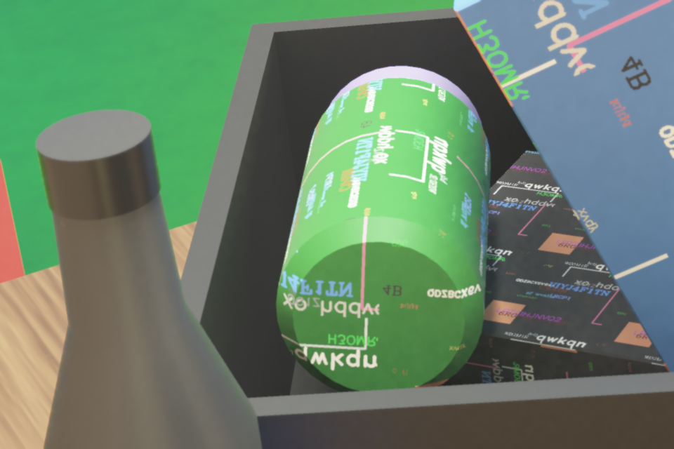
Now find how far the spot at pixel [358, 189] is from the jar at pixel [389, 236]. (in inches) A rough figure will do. It's about 1 inch.
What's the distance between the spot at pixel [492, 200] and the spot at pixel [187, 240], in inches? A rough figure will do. That's roughly 8 inches.
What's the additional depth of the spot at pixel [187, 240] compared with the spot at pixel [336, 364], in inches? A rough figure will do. Around 11 inches deeper.
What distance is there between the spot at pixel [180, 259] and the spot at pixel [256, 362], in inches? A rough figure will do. About 8 inches apart.
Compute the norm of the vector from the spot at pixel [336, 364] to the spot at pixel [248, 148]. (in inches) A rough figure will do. 5 inches
